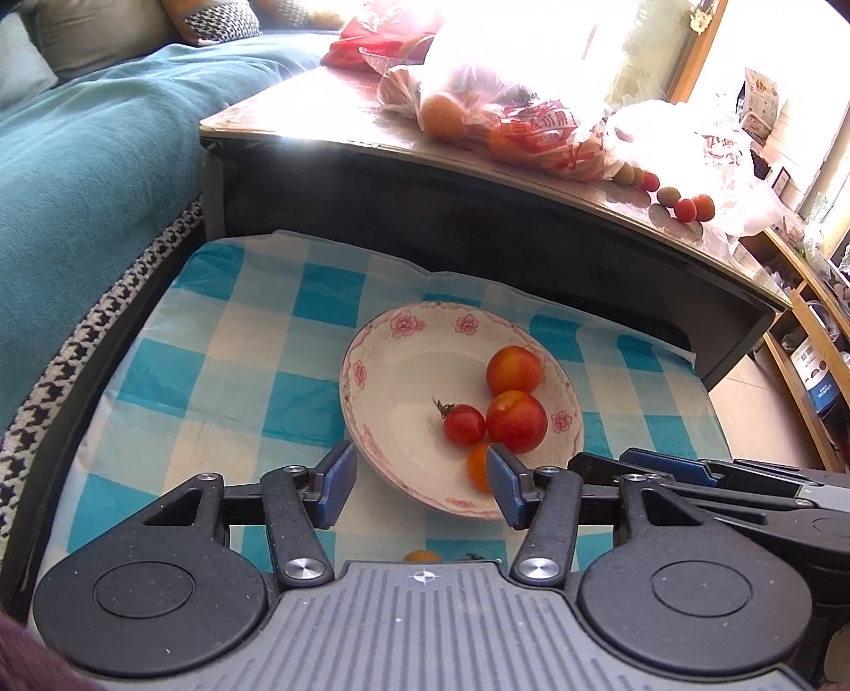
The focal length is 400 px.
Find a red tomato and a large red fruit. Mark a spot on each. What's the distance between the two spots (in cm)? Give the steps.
Red tomato: at (465, 426), depth ≈ 27.0 cm
Large red fruit: at (518, 423), depth ≈ 26.3 cm
Difference across the image ≈ 3.6 cm
Depth difference = 27.0 − 26.3 = 0.7 cm
Straight-line distance = √(difference across the image² + depth difference²) = √(3.6² + 0.7²) = 3.7 cm
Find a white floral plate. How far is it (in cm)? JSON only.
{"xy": [417, 353], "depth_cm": 32.1}
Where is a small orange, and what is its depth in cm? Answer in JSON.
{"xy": [441, 111], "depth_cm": 25.9}
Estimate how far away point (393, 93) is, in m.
0.318
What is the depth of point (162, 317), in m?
0.271
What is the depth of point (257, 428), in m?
0.251
